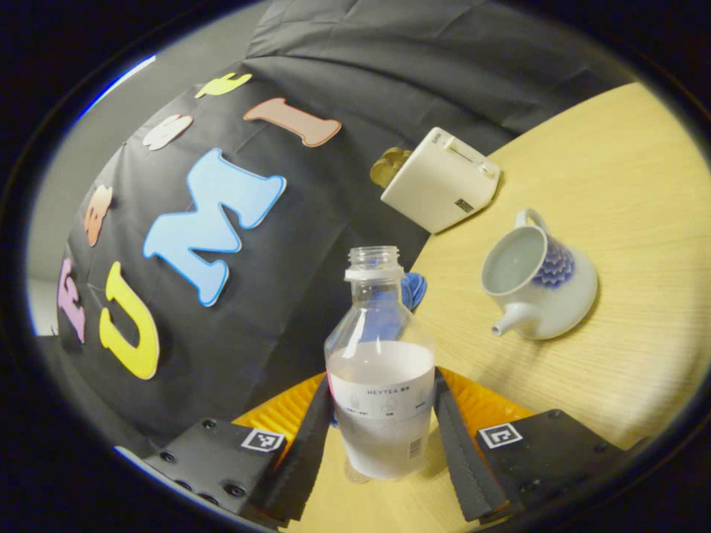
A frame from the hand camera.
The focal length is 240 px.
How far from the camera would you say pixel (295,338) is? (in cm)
55.6 centimetres
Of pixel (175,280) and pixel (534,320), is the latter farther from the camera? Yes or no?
No
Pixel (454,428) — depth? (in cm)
6.9 centimetres
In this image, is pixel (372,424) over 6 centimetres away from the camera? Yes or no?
Yes
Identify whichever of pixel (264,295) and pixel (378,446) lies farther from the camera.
Pixel (264,295)
